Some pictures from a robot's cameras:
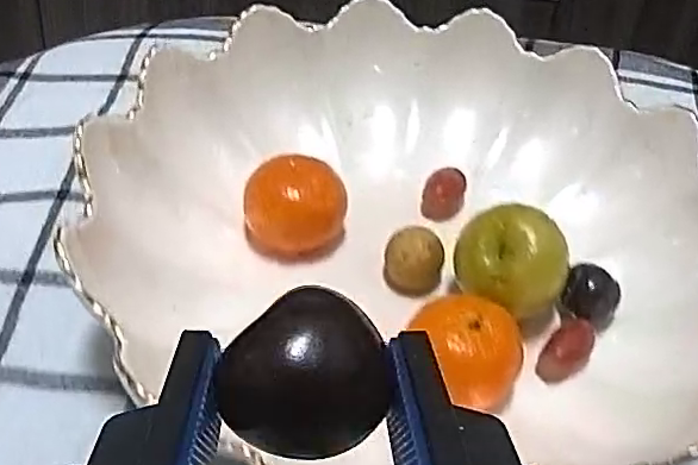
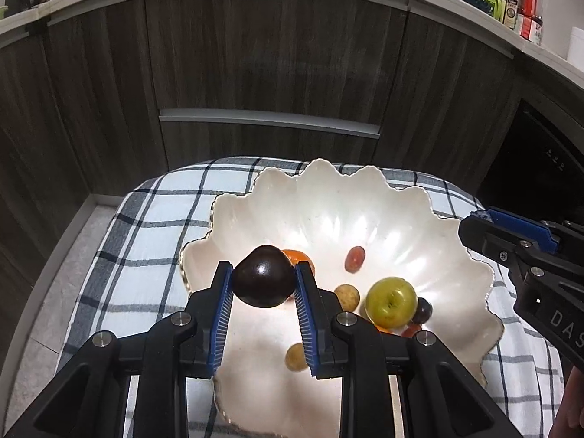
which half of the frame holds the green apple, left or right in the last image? right
